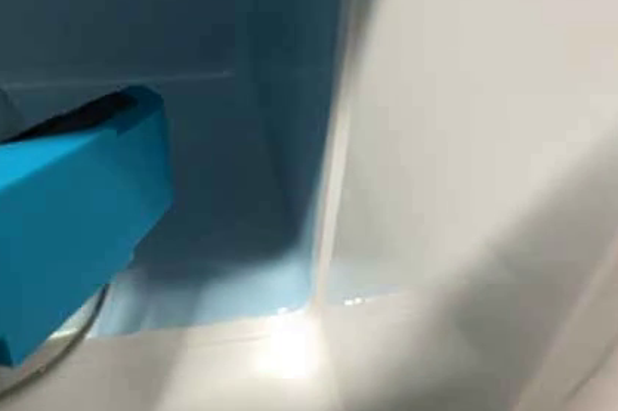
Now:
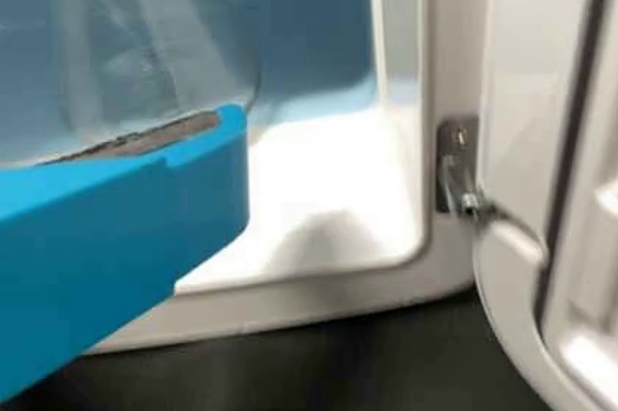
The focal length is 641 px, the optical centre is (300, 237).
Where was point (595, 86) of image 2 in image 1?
out of view
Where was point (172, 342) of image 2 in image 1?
out of view
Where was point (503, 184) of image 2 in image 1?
out of view
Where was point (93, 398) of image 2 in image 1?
out of view
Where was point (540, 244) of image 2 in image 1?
out of view
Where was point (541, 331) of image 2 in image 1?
out of view
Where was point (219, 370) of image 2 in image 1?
out of view
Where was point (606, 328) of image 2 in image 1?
out of view
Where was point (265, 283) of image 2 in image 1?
out of view
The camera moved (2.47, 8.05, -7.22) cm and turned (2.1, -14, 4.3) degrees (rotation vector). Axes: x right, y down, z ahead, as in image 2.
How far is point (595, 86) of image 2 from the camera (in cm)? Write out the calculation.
Match in image 1: out of view, so can't triangulate
Depth ≈ 12.6 cm
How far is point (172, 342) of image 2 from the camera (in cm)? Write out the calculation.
Match in image 1: out of view, so can't triangulate
Depth ≈ 23.4 cm
